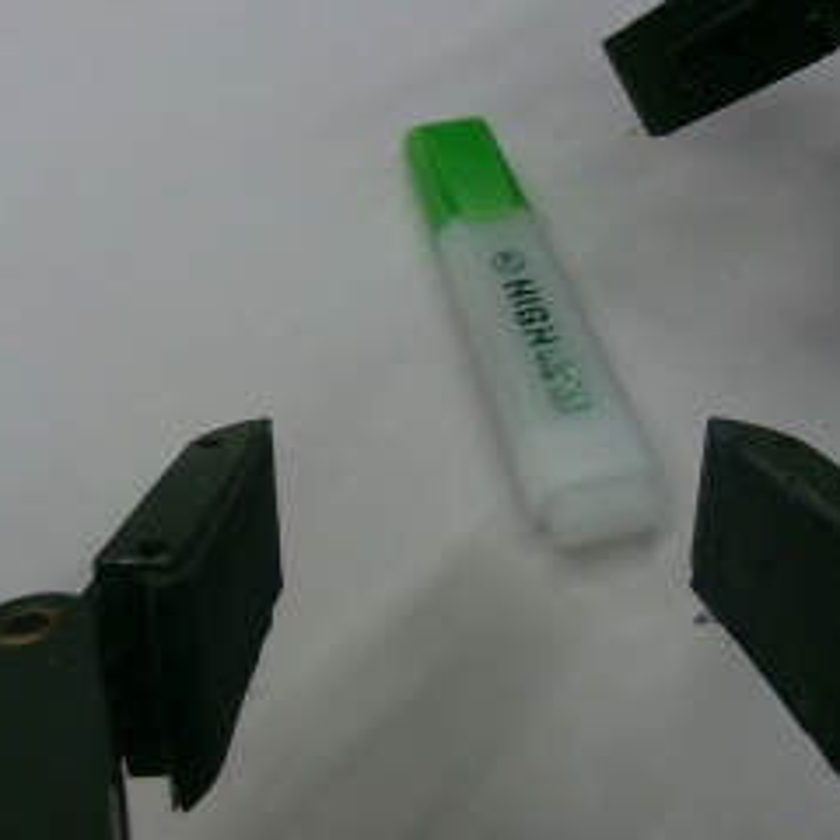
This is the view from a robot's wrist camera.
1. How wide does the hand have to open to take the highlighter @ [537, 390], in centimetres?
2.5cm
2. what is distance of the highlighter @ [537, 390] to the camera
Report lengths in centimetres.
15.5cm
